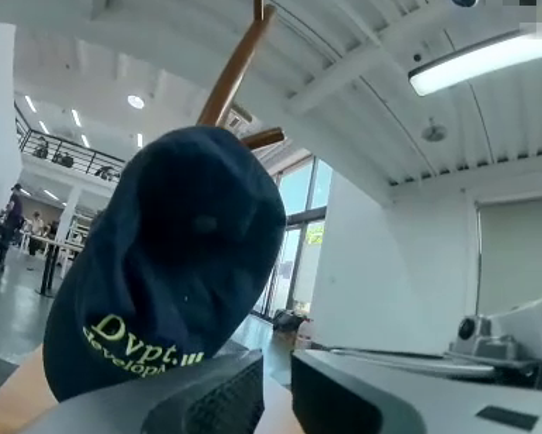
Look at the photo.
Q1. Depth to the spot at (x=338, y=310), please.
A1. 3157 mm

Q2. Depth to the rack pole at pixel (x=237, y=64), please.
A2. 271 mm

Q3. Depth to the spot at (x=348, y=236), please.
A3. 3414 mm

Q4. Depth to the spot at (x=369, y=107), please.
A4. 1793 mm

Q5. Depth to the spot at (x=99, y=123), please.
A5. 5525 mm

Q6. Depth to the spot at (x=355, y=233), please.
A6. 3310 mm

